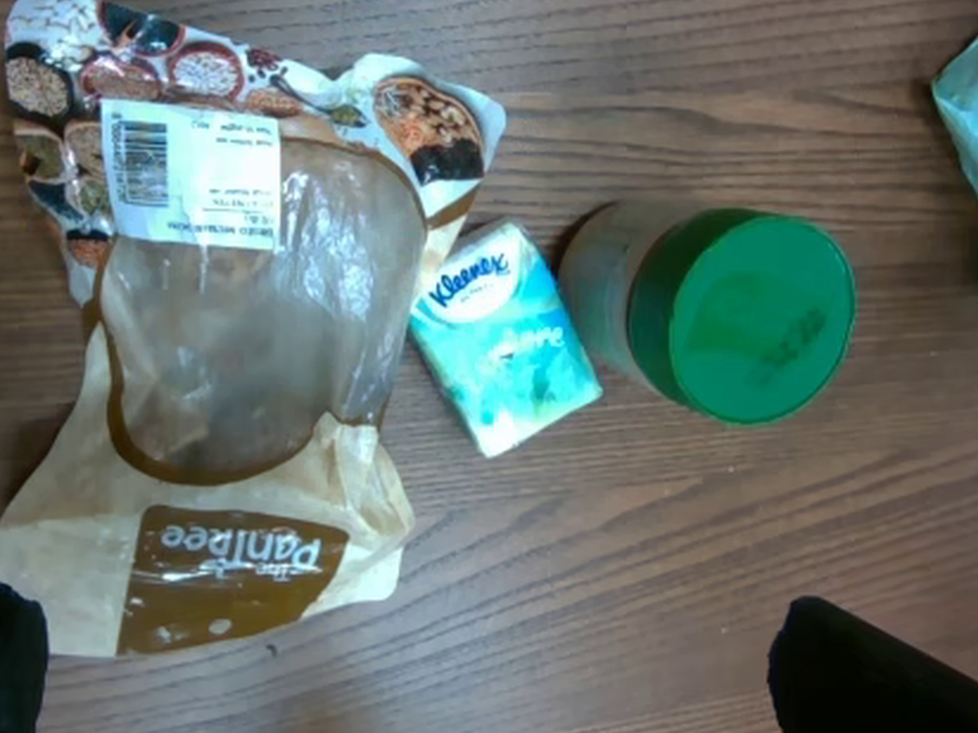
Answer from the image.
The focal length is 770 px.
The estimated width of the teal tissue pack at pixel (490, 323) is 5.3 cm.
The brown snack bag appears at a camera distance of 22.1 cm.
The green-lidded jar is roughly 6.1 cm across.
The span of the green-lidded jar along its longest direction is 9.6 cm.
